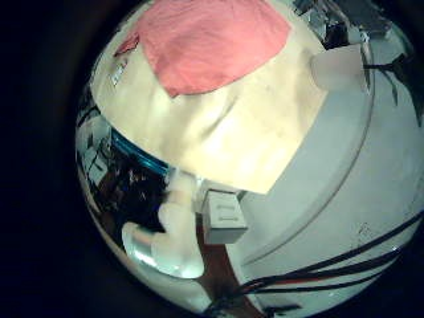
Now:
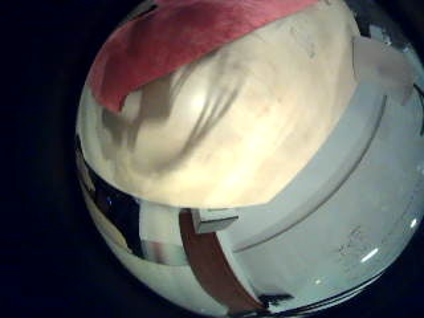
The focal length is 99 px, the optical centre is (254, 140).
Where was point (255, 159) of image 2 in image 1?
[246, 145]
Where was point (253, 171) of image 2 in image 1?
[247, 153]
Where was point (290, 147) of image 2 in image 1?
[269, 140]
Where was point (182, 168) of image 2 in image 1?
[210, 145]
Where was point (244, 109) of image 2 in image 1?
[237, 118]
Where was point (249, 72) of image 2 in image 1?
[238, 104]
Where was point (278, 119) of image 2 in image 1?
[255, 123]
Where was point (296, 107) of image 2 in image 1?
[264, 116]
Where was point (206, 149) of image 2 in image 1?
[222, 135]
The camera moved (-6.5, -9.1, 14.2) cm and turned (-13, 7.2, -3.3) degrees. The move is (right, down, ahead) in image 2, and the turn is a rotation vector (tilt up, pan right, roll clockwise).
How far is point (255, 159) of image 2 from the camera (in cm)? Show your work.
In image 1: (246, 145)
Lens distortion: small
With the camera's turn undone = (246, 145) rotated by (13, -7.2, 3.3) degrees = (233, 121)
Shift in y = 121 − 159 = -38 px
Pixels from centre = 121 − 140 = -19 px
Depth = (focal length × move down − pixels from centre × move ahead) / shift = (99 × (-9.1) − (-19) × 14.2) / (-38) = (-900.9 − (-269.8)) / (-38) = -631.1 / (-38) = 16.6 cm
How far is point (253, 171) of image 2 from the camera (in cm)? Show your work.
In image 1: (247, 153)
Lens distortion: small
With the camera's turn undone = (247, 153) rotated by (13, -7.2, 3.3) degrees = (234, 130)
Shift in y = 130 − 171 = -41 px
Pixels from centre = 130 − 140 = -10 px
Depth = (focal length × move down − pixels from centre × move ahead) / shift = (99 × (-9.1) − (-10) × 14.2) / (-41) = (-900.9 − (-142)) / (-41) = -758.9 / (-41) = 18.5 cm
